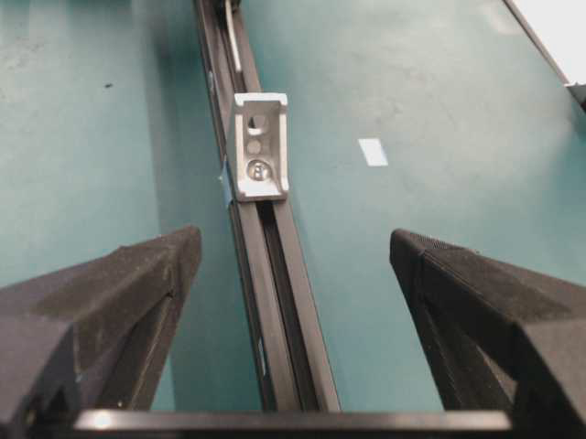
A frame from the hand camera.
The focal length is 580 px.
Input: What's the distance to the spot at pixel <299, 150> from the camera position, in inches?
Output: The spot at pixel <299, 150> is at a depth of 10.9 in.
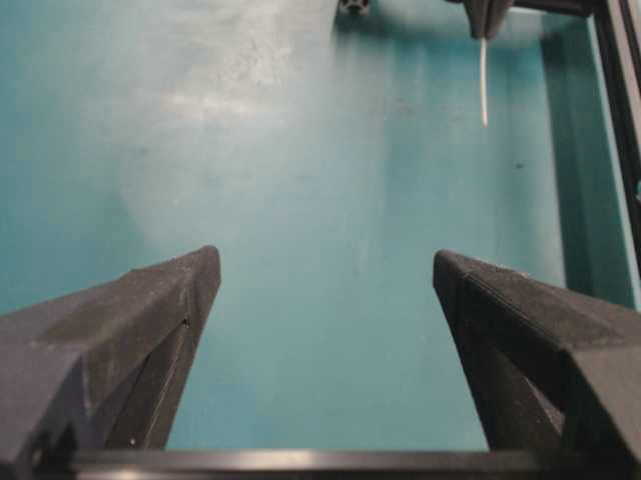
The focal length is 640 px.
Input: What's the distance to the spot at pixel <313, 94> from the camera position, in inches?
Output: The spot at pixel <313, 94> is at a depth of 14.5 in.
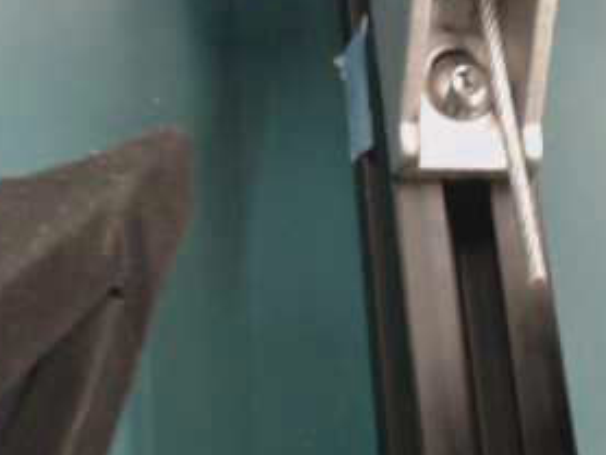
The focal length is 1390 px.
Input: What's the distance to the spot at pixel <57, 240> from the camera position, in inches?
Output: The spot at pixel <57, 240> is at a depth of 4.8 in.
